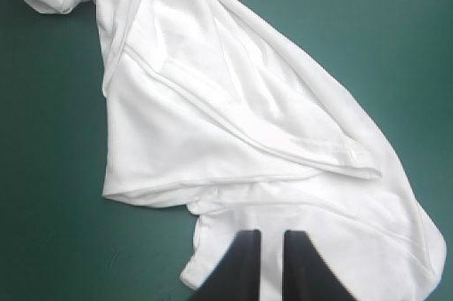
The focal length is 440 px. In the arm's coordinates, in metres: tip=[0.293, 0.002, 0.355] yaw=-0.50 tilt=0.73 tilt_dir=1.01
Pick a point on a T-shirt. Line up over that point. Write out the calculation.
T-shirt: at (232, 114)
Going straight down, the gripper lands at: (248, 297)
Error right in the picture ~ -0.022 m
Error up in the picture ~ 0.163 m
Picture right, in the arm's axes = (cos(yaw), sin(yaw)) = (cos(-0.50), sin(-0.50)) = (0.878, -0.479)
Picture up, in the arm's axes = (-sin(yaw), cos(yaw)) = (0.479, 0.878)
Move = error right * picture right + error up * picture up = -0.022 * (0.878, -0.479) + 0.163 * (0.479, 0.878) = (0.059, 0.154) m
New position = tip + move = (0.293, 0.002) + (0.059, 0.154) = (0.352, 0.156) m
Length of the move = sqrt(0.059**2 + 0.154**2) = 0.165 m
Lined up already (within 0.02 m)? 0.165 >= 0.02, so no
